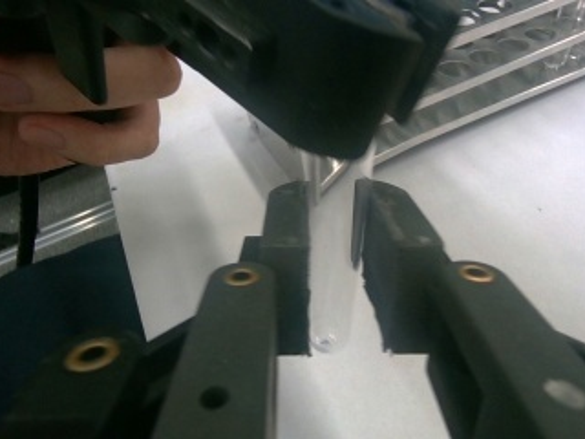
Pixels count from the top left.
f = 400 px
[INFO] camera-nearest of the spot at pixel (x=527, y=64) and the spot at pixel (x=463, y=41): the spot at pixel (x=463, y=41)
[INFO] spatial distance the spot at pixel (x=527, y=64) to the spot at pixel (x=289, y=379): 0.243 m
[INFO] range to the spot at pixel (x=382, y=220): 0.081 m
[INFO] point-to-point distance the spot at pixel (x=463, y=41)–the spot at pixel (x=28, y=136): 0.203 m
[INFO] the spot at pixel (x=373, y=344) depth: 0.175 m
